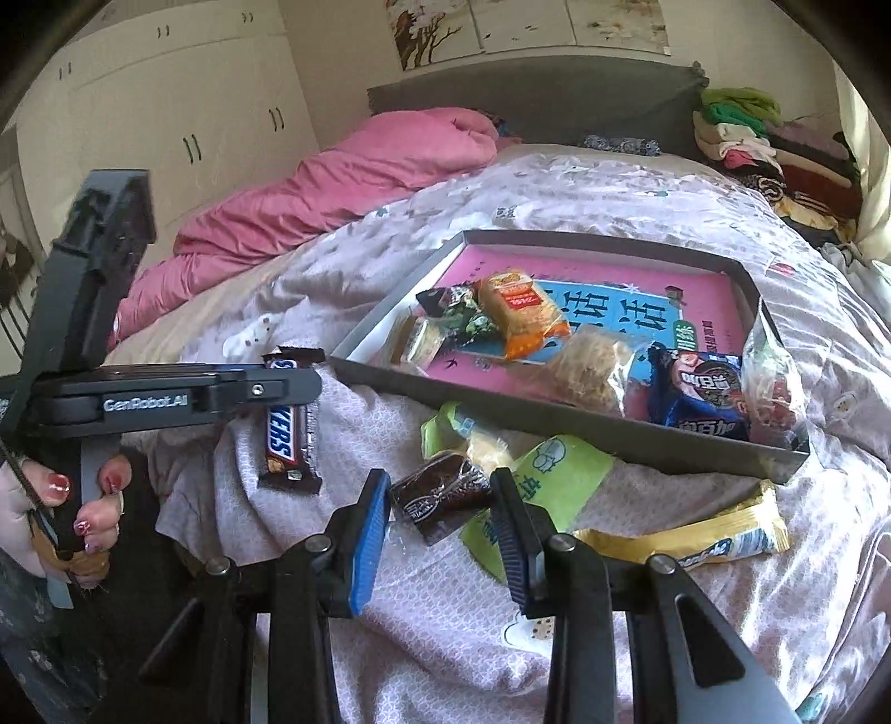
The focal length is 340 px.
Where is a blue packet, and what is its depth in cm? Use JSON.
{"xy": [701, 395], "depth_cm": 13.7}
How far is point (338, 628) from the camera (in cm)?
12.7
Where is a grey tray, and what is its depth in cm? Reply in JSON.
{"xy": [557, 409], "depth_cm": 15.6}
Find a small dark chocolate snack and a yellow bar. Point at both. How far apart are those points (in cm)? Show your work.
Small dark chocolate snack: at (440, 493), depth ≈ 10.7 cm
Yellow bar: at (690, 543), depth ≈ 10.1 cm
Difference across the image ≈ 10.6 cm
Depth difference = 10.7 - 10.1 = 0.6 cm
Total distance = sqrt(difference across the image^2 + depth difference^2) = sqrt(10.6^2 + 0.6^2) = 10.6 cm
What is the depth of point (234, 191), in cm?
177.6
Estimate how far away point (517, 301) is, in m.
0.238
